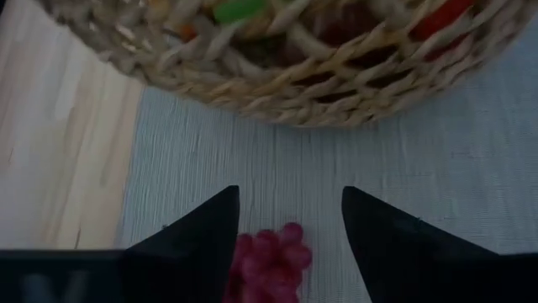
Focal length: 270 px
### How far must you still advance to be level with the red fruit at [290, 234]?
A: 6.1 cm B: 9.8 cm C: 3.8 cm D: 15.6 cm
A

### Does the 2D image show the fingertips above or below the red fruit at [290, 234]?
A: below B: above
B

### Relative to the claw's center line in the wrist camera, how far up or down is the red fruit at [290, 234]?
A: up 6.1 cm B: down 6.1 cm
B

